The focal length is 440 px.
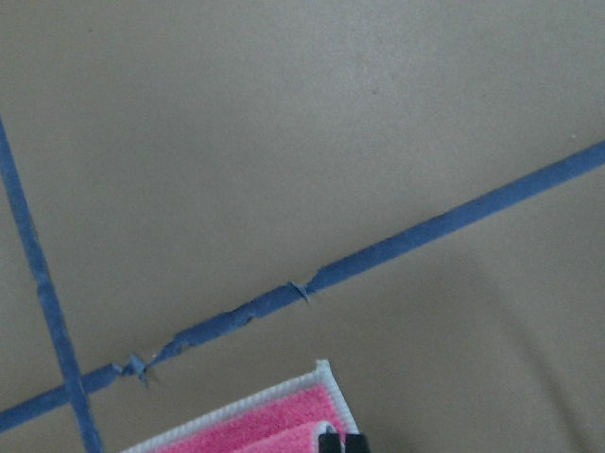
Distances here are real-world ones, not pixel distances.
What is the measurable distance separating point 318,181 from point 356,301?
0.06 metres

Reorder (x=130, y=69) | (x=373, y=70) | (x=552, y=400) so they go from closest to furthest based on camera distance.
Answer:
(x=552, y=400) → (x=373, y=70) → (x=130, y=69)

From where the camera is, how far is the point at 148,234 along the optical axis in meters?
0.23

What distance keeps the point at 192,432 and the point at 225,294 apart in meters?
0.07

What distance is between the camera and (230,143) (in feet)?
0.77

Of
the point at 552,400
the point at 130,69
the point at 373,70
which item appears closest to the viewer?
the point at 552,400

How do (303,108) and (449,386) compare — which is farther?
(303,108)

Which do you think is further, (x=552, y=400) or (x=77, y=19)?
(x=77, y=19)

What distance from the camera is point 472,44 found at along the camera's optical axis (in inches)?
8.81

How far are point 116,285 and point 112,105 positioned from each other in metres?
0.10

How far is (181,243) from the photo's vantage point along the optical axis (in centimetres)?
23.1

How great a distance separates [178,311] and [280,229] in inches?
2.67

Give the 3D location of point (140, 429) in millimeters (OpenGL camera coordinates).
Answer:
(-82, -103, -219)

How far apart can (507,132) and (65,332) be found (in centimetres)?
25.0

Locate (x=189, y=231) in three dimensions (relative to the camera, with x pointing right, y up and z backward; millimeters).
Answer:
(-61, -4, -232)

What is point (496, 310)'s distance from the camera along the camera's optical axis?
202 millimetres

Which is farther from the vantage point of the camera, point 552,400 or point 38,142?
point 38,142

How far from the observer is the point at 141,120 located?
24.6 centimetres

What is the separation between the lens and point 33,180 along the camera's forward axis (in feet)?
0.82

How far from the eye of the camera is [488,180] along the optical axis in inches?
8.35

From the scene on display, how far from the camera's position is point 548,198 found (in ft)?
0.68

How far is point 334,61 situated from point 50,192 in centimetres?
17.5

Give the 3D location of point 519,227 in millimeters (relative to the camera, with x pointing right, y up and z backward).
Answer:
(102, -1, -207)
